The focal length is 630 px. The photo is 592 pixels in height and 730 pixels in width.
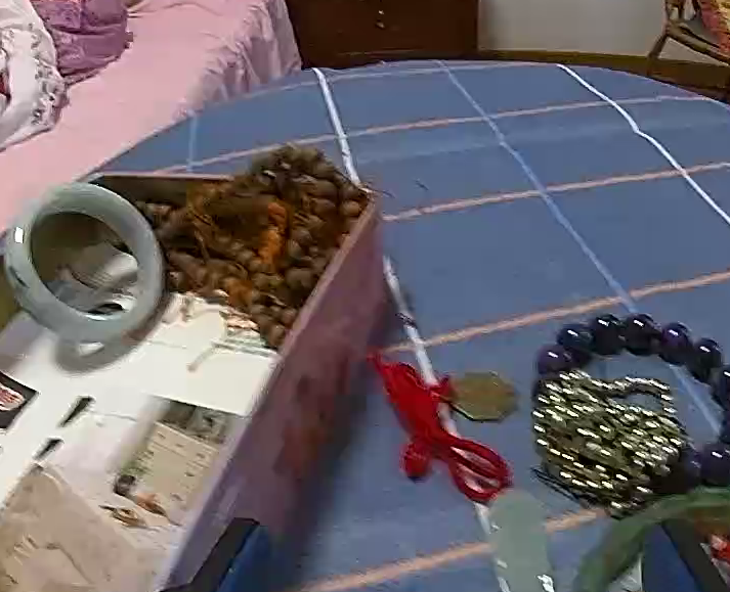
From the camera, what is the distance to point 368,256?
22.7 centimetres

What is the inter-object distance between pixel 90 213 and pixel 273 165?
9.0 centimetres

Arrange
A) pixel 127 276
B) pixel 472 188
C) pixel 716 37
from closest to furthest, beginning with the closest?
1. pixel 127 276
2. pixel 472 188
3. pixel 716 37

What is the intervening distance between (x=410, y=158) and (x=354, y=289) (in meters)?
0.154

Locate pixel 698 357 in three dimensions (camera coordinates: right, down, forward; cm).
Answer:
(12.3, 2.1, 21.0)

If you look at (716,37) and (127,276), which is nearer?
(127,276)

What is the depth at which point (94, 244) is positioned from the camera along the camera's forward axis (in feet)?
0.948

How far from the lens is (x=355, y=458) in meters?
0.198

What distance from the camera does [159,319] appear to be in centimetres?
25.8

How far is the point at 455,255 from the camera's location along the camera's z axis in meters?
0.280

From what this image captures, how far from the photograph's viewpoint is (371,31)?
1.658m

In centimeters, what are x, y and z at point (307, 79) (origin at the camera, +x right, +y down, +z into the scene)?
(-4.5, -15.8, 44.2)

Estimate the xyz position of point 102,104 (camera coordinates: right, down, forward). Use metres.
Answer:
(-0.433, -0.317, 0.939)

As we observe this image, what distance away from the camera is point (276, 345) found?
236 millimetres

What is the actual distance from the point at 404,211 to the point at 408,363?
4.04 inches

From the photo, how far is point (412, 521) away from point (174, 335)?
127mm

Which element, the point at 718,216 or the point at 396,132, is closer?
the point at 718,216

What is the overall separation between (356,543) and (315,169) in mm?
133

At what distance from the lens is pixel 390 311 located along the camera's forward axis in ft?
0.837

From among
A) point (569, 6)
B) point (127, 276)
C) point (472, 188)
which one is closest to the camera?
point (127, 276)

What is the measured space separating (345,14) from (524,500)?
5.533 feet

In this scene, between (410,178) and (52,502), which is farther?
(410,178)

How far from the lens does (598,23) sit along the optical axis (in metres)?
1.973
